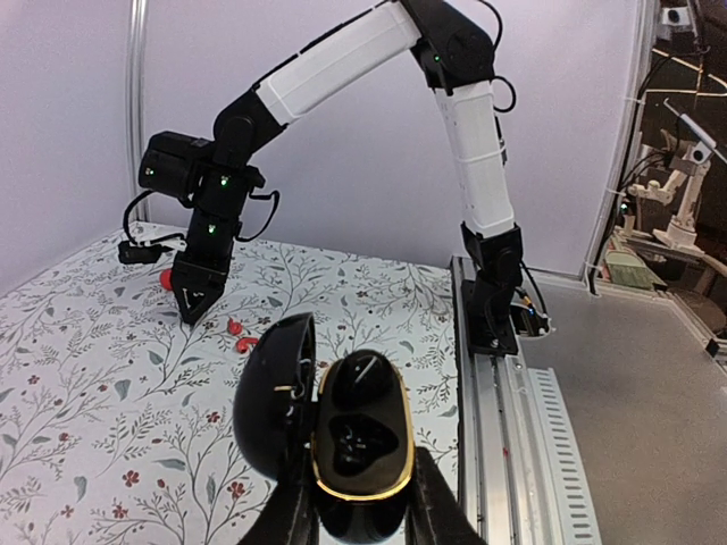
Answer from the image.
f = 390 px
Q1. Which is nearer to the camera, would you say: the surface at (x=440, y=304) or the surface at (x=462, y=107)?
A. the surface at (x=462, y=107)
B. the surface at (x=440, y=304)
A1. A

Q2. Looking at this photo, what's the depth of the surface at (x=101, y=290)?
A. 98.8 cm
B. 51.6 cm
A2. B

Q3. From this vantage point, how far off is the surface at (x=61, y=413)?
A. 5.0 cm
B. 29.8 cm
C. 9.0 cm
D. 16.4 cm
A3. B

